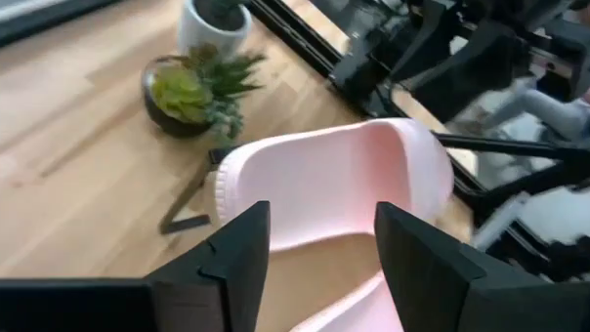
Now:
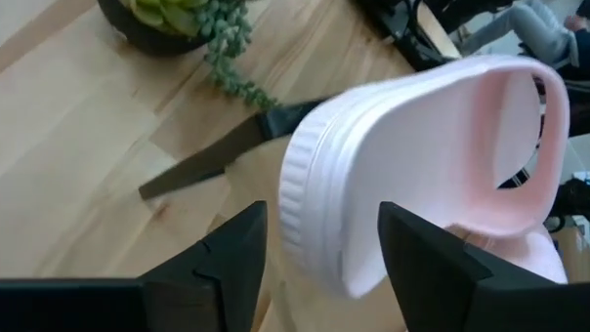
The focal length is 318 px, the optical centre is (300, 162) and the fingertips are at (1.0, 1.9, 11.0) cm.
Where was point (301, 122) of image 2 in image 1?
[223, 158]
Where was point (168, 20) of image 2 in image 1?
[184, 113]
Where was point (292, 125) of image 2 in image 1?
[220, 160]
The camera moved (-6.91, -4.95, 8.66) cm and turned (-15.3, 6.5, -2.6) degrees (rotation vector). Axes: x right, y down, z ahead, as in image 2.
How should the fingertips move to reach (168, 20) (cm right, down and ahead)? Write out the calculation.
Same point in image 1: (184, 113)
Lens distortion: small
Corrected for the turn = (184, 113) rotated by (15.3, -6.5, 2.6) degrees = (133, 8)
Shift in x = 133 - 168 = -35 px
Pixels from centre = 133 - 300 = -167 px
Depth = (focal length · move right - pixels from centre · move ahead) / shift = (318 · (-6.91) - (-167) · 8.66) / (-35) = (-2197.38 - (-1446.22)) / (-35) = -751.16 / (-35) = 21.5 cm
Right of the camera ≈ -9.0 cm
Down from the camera ≈ -9.7 cm
From the fingertips = (right, down, depth) - fingertips = (-9.0, -9.7, 21.5) - (1.0, 1.9, 11.0) = (-10.0, -11.6, 10.5) cm
Between the fingers? no
